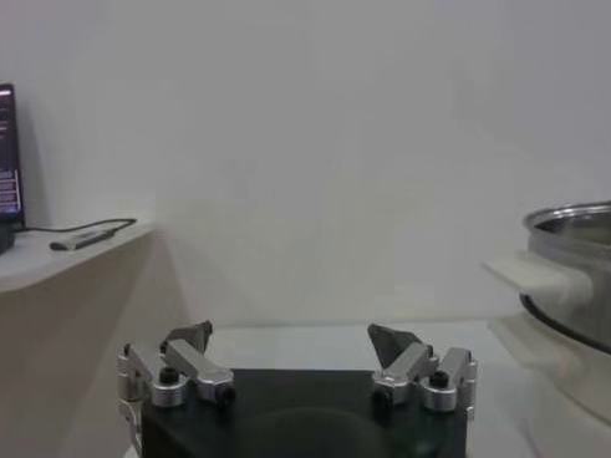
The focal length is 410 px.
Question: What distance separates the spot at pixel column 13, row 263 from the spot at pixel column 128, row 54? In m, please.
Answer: 0.404 m

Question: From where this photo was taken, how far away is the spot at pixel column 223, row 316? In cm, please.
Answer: 73.6 cm

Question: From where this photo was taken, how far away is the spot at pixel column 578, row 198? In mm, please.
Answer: 673 mm

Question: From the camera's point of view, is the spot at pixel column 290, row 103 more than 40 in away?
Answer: no

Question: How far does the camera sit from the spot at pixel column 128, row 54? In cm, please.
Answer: 67.0 cm

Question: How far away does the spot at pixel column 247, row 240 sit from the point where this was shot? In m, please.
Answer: 0.711 m

